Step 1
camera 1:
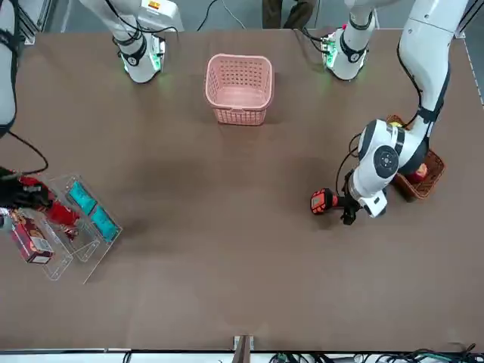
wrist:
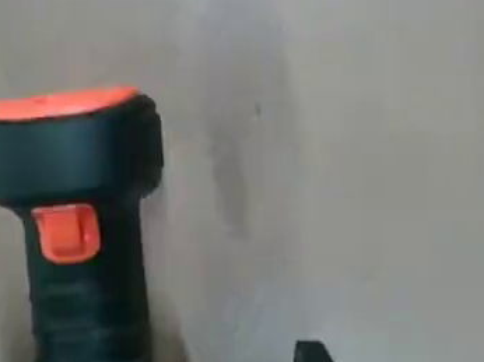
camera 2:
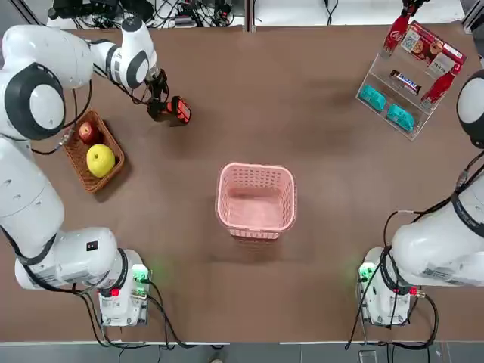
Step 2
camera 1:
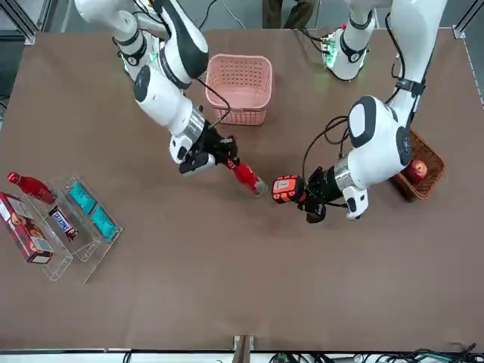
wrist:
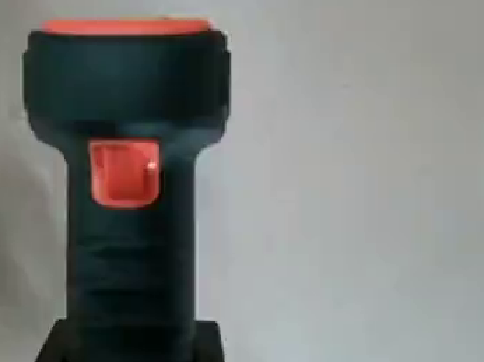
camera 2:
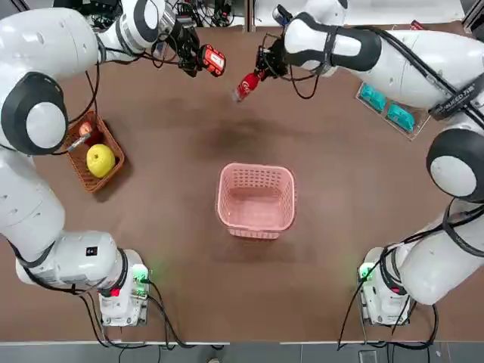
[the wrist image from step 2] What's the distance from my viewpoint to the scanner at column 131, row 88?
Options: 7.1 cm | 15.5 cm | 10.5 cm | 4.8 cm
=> 10.5 cm
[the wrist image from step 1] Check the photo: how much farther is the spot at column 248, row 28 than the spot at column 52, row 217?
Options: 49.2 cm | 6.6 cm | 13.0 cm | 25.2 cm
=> 6.6 cm
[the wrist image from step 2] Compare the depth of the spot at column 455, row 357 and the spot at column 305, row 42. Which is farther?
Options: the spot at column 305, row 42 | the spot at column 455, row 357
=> the spot at column 455, row 357
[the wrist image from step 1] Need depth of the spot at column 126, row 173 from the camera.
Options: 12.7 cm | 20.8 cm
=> 12.7 cm
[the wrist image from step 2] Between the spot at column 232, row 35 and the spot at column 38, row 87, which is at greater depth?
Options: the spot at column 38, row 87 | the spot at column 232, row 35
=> the spot at column 232, row 35
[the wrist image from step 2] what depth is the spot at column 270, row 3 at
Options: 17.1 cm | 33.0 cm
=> 33.0 cm
